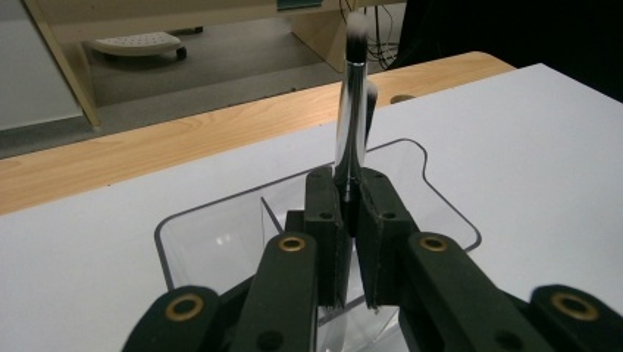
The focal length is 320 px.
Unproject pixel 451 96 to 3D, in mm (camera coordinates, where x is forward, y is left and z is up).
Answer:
(403, -177, 102)

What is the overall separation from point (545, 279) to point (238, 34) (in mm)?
2041

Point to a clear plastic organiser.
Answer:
(443, 195)

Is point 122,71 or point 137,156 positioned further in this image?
point 122,71

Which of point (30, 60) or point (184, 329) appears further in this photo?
point (30, 60)

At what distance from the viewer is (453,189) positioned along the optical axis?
11.25 inches

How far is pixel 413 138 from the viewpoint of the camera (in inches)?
13.14

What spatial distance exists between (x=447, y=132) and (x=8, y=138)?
1.449 m

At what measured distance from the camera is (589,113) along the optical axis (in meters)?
0.397

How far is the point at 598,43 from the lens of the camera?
942 mm

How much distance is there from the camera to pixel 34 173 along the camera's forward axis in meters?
0.287

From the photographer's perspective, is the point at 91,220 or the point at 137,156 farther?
the point at 137,156

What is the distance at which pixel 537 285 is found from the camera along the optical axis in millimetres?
227

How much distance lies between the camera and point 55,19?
0.981m

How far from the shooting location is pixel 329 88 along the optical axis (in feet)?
1.406

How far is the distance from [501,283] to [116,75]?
1762 mm

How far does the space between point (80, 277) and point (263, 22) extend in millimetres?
2186

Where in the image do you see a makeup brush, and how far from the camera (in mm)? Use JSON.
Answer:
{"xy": [353, 110], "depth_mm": 89}

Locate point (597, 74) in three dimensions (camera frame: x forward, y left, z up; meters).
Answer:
(0.967, -0.871, 0.312)
